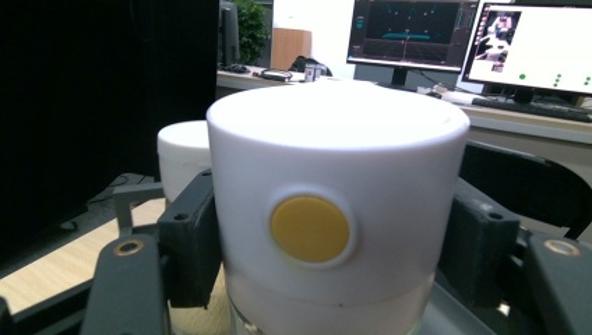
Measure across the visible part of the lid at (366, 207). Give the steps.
True size ≈ 5.5 cm
Endpoints: (217, 207), (450, 207)
Size in pixels = 450 - 217 = 233 px
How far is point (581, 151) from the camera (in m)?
1.190
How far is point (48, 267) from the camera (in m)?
0.391
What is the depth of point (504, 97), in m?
1.526
